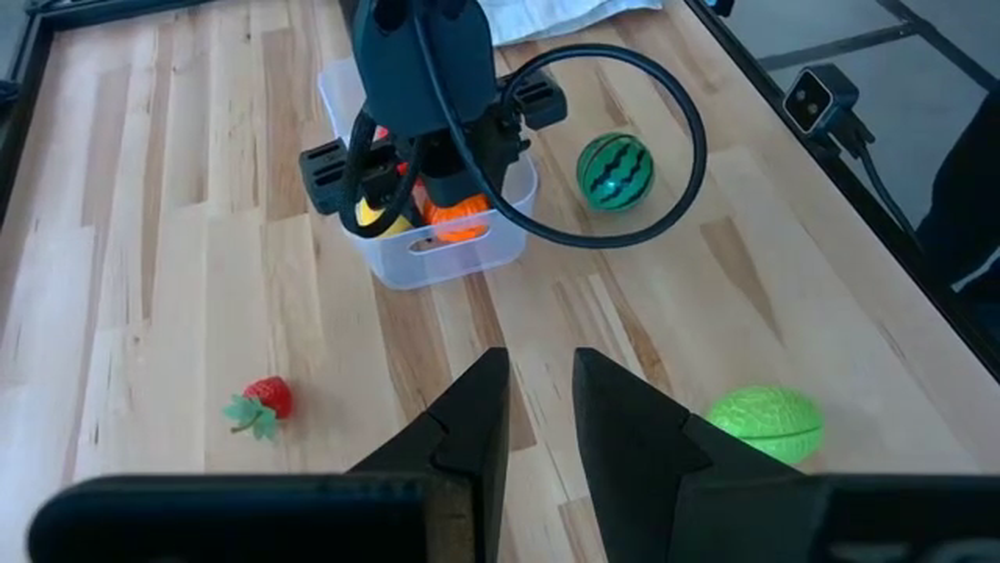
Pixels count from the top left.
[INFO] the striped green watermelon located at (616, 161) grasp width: 60 mm
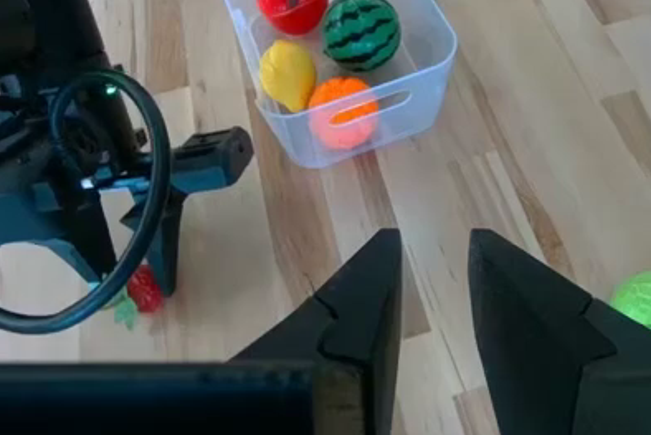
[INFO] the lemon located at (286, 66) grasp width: 43 mm
